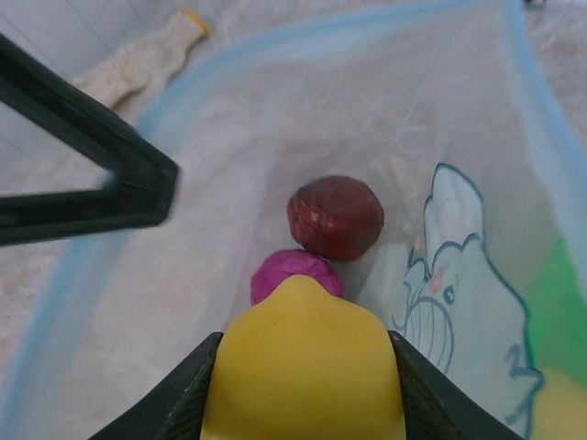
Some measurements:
How wide does the hand have to open to take the maroon toy at (335, 218) in centimetres? 7.4
Tell me: the white glove at (138, 64) or the purple toy at (287, 261), which is nearer the camera? purple toy
what is distance between the yellow toy at (303, 339) and the white glove at (138, 64)
In centimetres, please. 56.2
Depth to the maroon toy at (335, 218), please. In centimetres, please. 28.8
Determine the distance from the purple toy at (287, 261) to the maroon toy at (335, 218). In centimetres, please. 5.1
